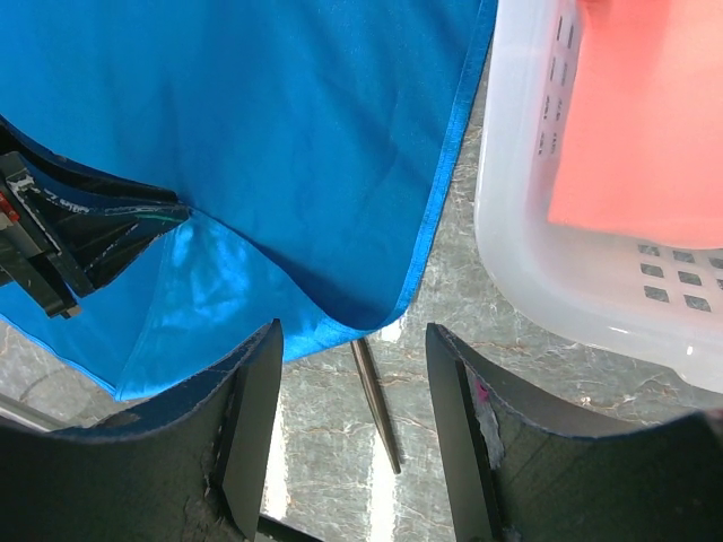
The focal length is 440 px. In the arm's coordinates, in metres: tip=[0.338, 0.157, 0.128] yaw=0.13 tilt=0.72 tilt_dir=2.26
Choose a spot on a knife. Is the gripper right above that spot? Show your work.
Knife: pixel (376, 407)
Where the gripper would land: (441, 259)
Error right in the picture ≈ -0.039 m
Error up in the picture ≈ -0.103 m
Picture right, in the arm's axes = (cos(yaw), sin(yaw)) = (cos(0.13), sin(0.13)) = (0.992, 0.130)
Picture up, in the arm's axes = (-sin(yaw), cos(yaw)) = (-0.130, 0.992)
Move = error right × picture right + error up × picture up = -0.039 × (0.992, 0.130) + (-0.103) × (-0.130, 0.992) = (-0.025, -0.107) m
New position = tip + move = (0.338, 0.157) + (-0.025, -0.107) = (0.313, 0.050) m
Length of the move = √((-0.025)² + (-0.107)²) = 0.110 m
Lined up (within 0.02 m)? 0.110 ≥ 0.02, so no
